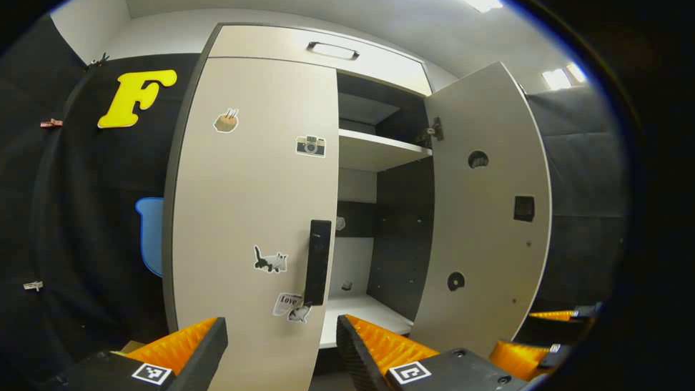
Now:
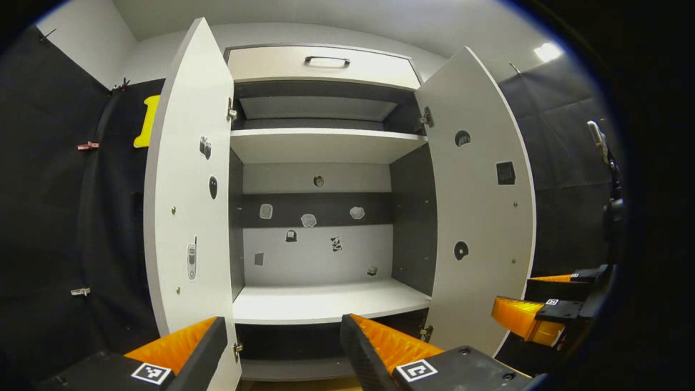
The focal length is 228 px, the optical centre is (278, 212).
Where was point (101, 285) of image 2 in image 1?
[54, 279]
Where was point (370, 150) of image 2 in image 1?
[361, 155]
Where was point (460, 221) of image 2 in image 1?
[459, 249]
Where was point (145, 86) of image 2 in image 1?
[123, 62]
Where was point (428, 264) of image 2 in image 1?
[413, 288]
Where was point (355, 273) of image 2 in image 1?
[329, 287]
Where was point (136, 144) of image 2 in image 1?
[100, 124]
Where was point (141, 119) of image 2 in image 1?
[111, 96]
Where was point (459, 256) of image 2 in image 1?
[452, 287]
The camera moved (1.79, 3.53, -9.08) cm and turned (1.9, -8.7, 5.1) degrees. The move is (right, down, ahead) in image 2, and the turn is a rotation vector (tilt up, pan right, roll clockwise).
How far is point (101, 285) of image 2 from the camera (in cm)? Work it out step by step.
Match in image 1: (54, 279)
Lens distortion: too large to triangulate
Estimated depth ~ 76.3 cm
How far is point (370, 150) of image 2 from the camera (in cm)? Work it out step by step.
Match in image 1: (361, 155)
Lens distortion: too large to triangulate
Estimated depth ~ 57.8 cm
